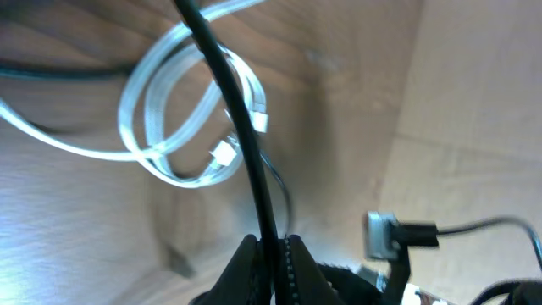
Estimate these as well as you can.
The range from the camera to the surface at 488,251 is 654 mm.
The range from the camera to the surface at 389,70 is 558 mm.
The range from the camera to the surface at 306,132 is 333 mm.
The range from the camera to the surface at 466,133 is 658 mm.
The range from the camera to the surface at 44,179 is 130 mm.
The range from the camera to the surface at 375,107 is 541 mm.
